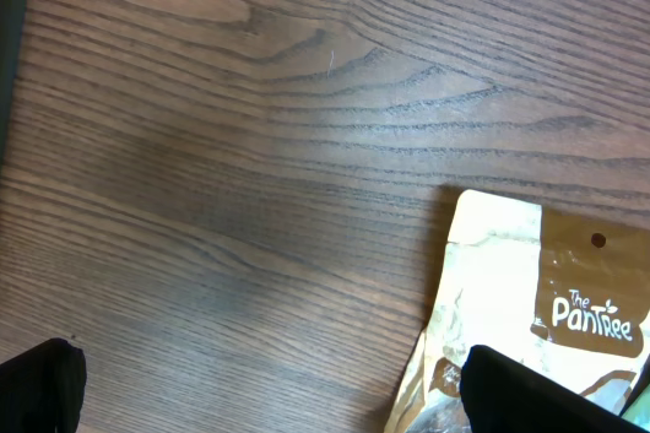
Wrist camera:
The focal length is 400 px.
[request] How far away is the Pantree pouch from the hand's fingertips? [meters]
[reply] 0.171
